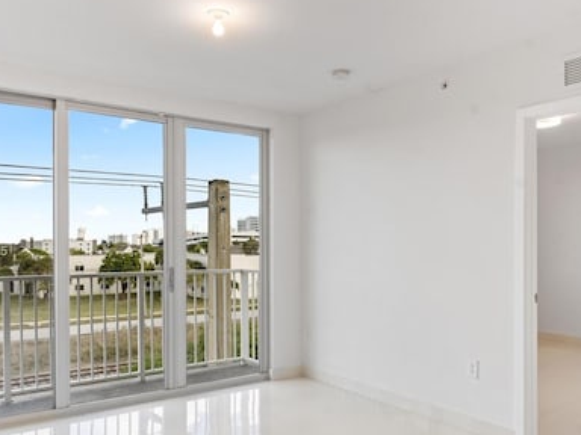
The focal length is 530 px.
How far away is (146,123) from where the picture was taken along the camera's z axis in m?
4.37

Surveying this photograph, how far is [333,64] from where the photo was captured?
3660 millimetres

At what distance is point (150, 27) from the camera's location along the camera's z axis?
306 centimetres

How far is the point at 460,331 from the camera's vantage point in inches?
139

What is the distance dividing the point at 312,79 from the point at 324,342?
228 centimetres

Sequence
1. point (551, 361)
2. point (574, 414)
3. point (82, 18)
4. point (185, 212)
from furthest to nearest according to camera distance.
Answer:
1. point (551, 361)
2. point (185, 212)
3. point (574, 414)
4. point (82, 18)

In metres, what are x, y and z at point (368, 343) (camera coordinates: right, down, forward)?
(0.64, 1.04, 4.26)

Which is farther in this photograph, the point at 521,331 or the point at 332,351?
the point at 332,351

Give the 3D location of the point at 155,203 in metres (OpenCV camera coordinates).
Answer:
(-1.11, -0.11, 4.38)

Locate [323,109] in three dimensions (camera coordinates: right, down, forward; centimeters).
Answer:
(29, -96, 480)

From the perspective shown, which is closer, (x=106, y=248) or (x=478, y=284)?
(x=478, y=284)

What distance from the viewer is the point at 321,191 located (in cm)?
482

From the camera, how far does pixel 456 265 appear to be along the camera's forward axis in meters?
3.58

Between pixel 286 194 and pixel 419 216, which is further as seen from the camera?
pixel 286 194

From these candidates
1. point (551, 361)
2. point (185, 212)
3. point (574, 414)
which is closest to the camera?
point (574, 414)

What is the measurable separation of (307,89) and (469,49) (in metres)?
1.32

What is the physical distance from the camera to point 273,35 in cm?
317

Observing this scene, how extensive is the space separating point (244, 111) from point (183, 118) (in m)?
0.56

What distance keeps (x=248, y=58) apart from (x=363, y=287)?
2020 millimetres

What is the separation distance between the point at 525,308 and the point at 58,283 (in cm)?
319

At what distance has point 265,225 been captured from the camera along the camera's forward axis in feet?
16.2

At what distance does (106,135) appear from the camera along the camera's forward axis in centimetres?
421

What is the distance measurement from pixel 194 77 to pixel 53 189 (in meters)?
1.31
